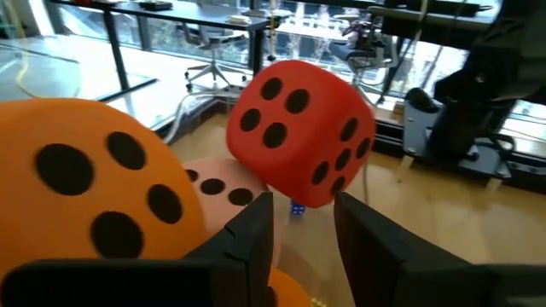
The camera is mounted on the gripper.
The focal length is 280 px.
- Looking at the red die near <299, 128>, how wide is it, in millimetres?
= 103
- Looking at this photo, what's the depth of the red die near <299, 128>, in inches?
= 6.5
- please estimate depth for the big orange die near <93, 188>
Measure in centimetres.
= 8.7
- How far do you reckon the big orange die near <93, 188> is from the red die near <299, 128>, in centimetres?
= 11.0
